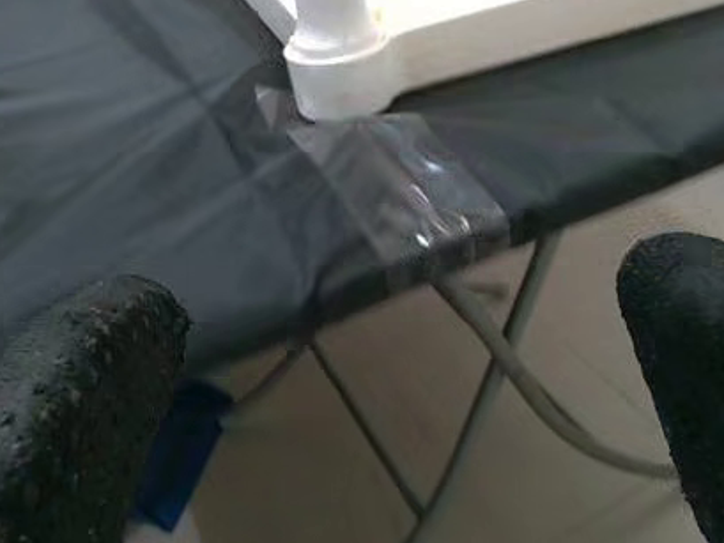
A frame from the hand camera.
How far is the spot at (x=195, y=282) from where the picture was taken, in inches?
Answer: About 9.3 inches
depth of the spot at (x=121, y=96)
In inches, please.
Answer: About 14.8 inches
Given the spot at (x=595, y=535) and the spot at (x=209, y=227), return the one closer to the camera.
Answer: The spot at (x=209, y=227)
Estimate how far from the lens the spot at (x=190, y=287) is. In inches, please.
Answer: About 9.3 inches
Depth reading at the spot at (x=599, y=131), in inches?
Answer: About 11.1 inches
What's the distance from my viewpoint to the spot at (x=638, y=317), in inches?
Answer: About 3.9 inches
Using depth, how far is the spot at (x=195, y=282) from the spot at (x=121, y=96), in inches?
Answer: About 7.3 inches
